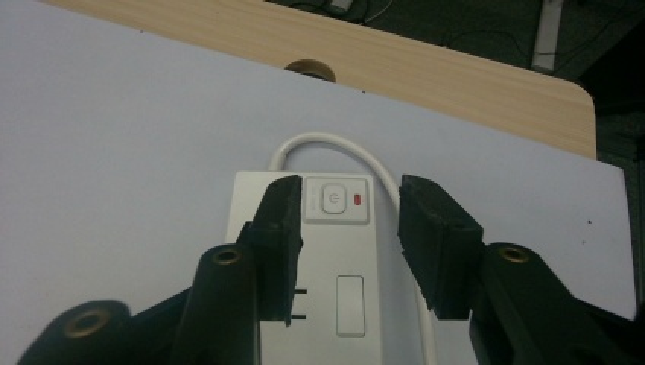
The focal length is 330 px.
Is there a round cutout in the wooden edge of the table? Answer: Yes, there is a rounded cutout in the wooden part of the tabletop.
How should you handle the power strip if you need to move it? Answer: Grip it by the sides of its casing rather than pulling on its cord, and avoid poking into the sockets.
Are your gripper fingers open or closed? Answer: They are open, with a gap between the two black fingers.
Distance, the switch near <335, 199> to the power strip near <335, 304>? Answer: 57 millimeters.
